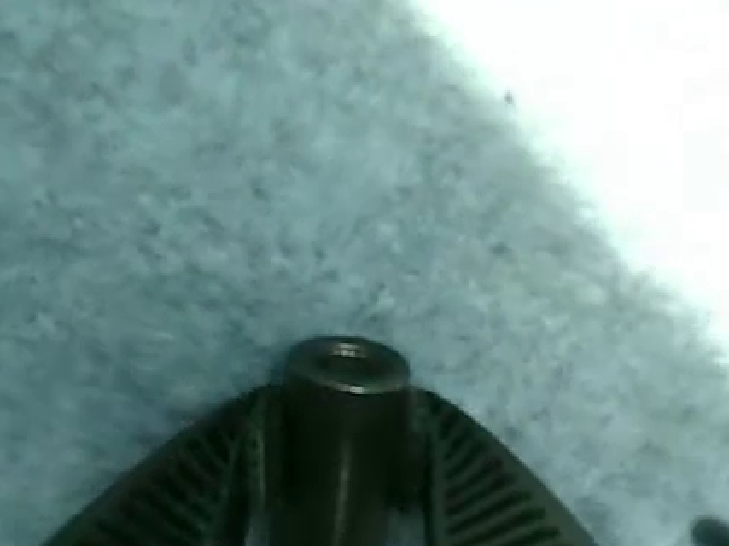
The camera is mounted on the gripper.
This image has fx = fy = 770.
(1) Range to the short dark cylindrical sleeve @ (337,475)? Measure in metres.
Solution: About 0.10 m
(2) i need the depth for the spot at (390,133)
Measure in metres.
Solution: About 0.10 m
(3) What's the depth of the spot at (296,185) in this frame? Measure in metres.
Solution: About 0.10 m
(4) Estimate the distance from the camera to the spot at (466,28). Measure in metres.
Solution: About 0.10 m
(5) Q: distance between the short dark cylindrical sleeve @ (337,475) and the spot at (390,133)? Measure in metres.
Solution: About 0.05 m
